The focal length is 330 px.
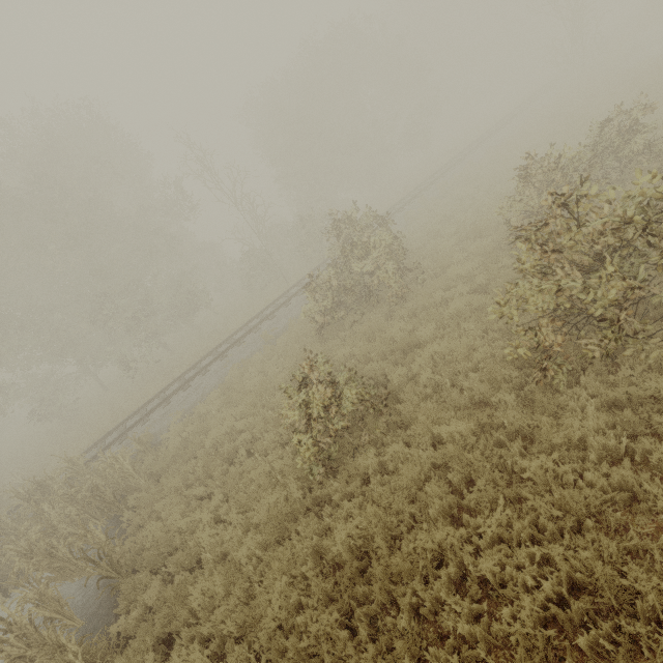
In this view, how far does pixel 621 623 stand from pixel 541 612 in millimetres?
726

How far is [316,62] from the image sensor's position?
29.1 metres

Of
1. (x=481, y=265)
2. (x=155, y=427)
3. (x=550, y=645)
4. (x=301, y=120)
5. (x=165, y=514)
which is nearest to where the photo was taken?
(x=550, y=645)

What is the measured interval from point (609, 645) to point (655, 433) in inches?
109

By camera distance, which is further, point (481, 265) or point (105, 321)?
point (105, 321)

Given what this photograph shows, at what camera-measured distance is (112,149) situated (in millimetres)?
25938

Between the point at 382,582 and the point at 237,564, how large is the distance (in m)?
2.95

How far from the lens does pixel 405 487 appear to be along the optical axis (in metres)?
5.87

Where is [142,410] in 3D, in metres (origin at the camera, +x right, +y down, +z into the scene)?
(-8.81, 3.69, 15.45)

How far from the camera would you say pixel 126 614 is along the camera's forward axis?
6.52m

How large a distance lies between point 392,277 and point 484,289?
2.80m

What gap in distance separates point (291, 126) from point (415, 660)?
32.1m

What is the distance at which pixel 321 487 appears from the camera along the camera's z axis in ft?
22.3

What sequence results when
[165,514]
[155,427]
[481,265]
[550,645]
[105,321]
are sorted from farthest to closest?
[105,321] → [155,427] → [481,265] → [165,514] → [550,645]

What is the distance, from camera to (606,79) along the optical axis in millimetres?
21891

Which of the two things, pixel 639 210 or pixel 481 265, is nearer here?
pixel 639 210

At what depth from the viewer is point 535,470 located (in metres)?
4.65

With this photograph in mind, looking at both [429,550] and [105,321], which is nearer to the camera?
[429,550]

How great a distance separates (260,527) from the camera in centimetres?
621

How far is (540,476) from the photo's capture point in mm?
4648
